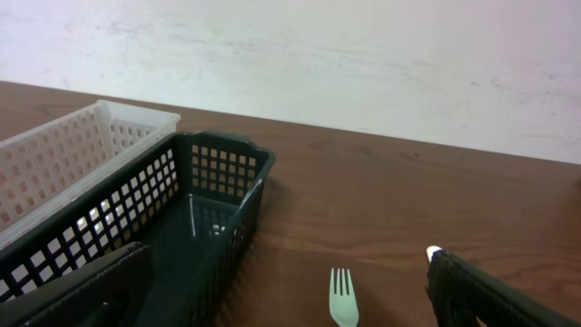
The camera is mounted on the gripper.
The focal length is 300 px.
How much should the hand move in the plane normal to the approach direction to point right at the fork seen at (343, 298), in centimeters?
Move 5.2 cm right and 16.0 cm down.
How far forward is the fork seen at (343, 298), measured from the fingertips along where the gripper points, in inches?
5.0 in forward.
